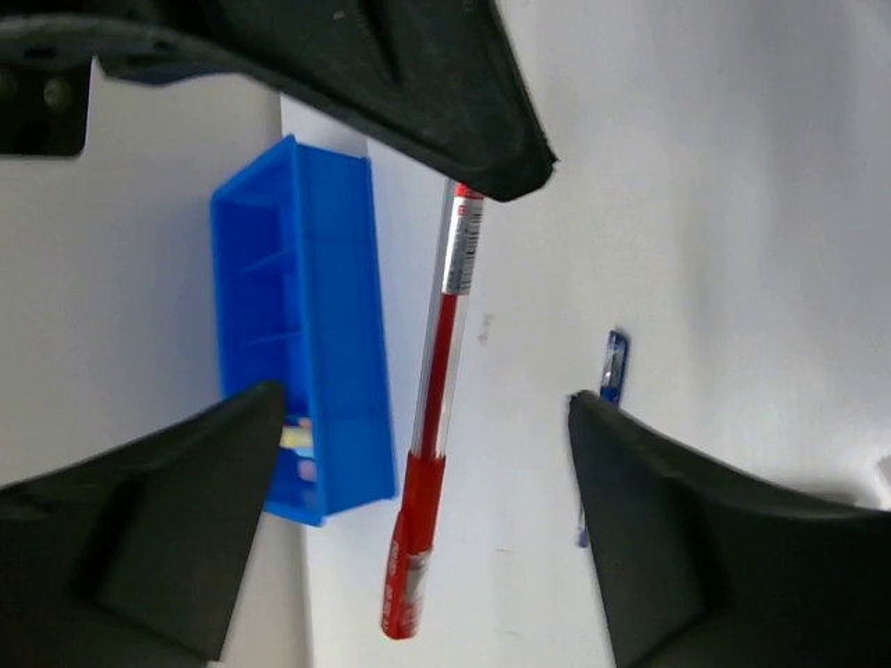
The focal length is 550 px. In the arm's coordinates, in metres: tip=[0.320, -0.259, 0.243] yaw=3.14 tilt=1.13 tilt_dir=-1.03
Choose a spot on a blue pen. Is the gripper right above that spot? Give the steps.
Blue pen: pixel (617, 347)
Spot straight below the gripper: (735, 371)
Error right in the picture ≈ -0.069 m
Error up in the picture ≈ 0.013 m
Picture right, in the arm's axes = (cos(yaw), sin(yaw)) = (cos(3.14), sin(3.14)) = (-1.000, 0.002)
Picture up, in the arm's axes = (-sin(yaw), cos(yaw)) = (-0.002, -1.000)
Move = error right × picture right + error up × picture up = -0.069 × (-1.000, 0.002) + 0.013 × (-0.002, -1.000) = (0.069, -0.013) m
Goal = tip + move = (0.320, -0.259) + (0.069, -0.013) = (0.389, -0.272) m
Distance to move = √(0.069² + (-0.013)²) = 0.070 m
Lined up (within 0.02 m)? 0.070 ≥ 0.02, so no
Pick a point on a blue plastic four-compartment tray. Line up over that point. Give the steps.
Blue plastic four-compartment tray: pixel (298, 233)
Spot straight below the gripper: (735, 371)
Error right in the picture ≈ -0.321 m
Error up in the picture ≈ 0.108 m
Picture right, in the arm's axes = (cos(yaw), sin(yaw)) = (cos(3.14), sin(3.14)) = (-1.000, 0.002)
Picture up, in the arm's axes = (-sin(yaw), cos(yaw)) = (-0.002, -1.000)
Move = error right × picture right + error up × picture up = -0.321 × (-1.000, 0.002) + 0.108 × (-0.002, -1.000) = (0.321, -0.109) m
Goal = tip + move = (0.320, -0.259) + (0.321, -0.109) = (0.641, -0.368) m
Distance to move = √(0.321² + (-0.109)²) = 0.339 m
Lined up to begin with (within 0.02 m)? 0.339 ≥ 0.02, so no
